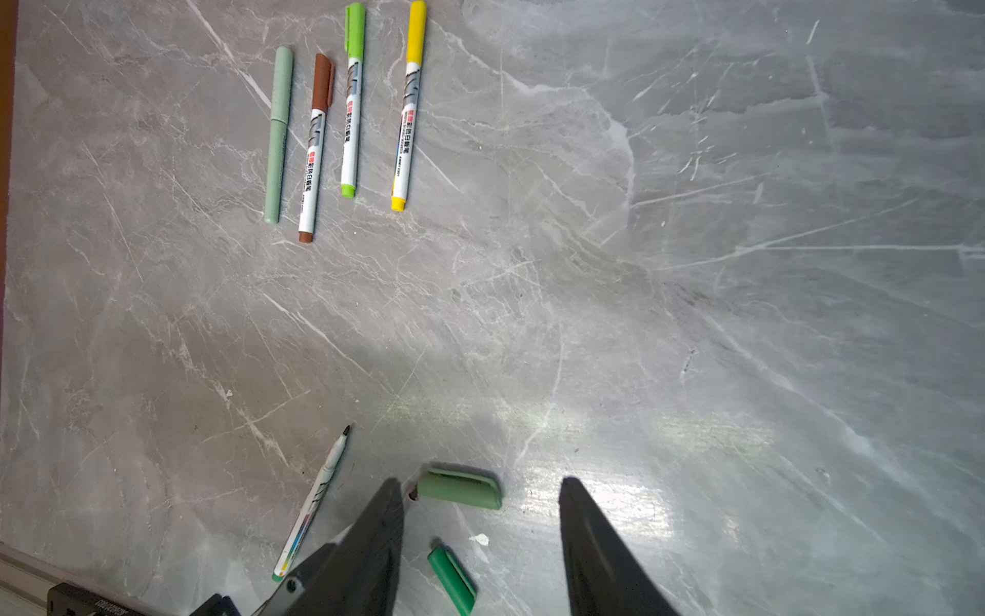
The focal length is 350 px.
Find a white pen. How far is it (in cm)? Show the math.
Pixel: (316, 495)
Endpoints: (276, 581), (347, 426)
Span in the image = sqrt((347 - 276)^2 + (581 - 426)^2) = 170 px
True span: about 13.2 cm
Depth = focal length * true span / span in the image = 350 * 13.2 / 170 = 27.2 cm
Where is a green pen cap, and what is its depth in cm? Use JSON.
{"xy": [350, 39], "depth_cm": 27.1}
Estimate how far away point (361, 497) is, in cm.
26.4
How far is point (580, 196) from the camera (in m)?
0.221
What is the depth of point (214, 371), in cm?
31.8
